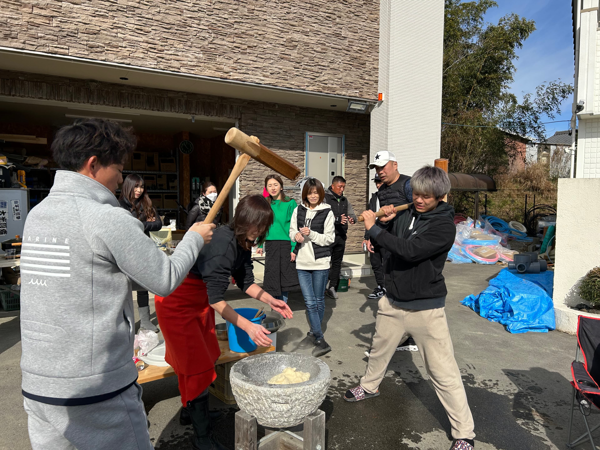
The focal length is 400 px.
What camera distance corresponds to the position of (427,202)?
3.05 m

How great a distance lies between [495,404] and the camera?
361cm

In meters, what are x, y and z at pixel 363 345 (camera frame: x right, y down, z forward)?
(0.78, 1.49, 5.00)

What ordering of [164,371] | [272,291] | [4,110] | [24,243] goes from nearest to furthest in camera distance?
[24,243] → [164,371] → [272,291] → [4,110]

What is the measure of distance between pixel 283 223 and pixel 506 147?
1852 cm

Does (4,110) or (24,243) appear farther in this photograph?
(4,110)

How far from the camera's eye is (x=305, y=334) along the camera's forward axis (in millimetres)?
5316

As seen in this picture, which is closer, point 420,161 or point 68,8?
point 68,8

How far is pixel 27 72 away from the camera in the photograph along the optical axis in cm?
720

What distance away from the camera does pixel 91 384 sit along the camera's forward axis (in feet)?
4.99

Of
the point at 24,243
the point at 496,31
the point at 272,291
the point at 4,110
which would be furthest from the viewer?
the point at 496,31

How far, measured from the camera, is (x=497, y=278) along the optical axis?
6.93 metres

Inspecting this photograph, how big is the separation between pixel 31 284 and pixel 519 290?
20.9ft

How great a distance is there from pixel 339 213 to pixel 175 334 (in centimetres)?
468

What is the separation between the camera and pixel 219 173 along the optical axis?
44.1 feet

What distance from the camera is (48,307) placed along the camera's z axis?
1494mm

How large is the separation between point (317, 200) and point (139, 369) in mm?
2837

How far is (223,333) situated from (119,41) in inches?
224

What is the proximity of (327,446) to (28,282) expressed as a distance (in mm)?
2370

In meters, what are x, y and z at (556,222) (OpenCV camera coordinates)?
(3.59, -0.03, 5.65)

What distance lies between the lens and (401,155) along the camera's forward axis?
31.1 feet

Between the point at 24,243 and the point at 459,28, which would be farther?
the point at 459,28

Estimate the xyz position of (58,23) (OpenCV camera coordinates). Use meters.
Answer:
(-3.82, -3.18, 6.39)
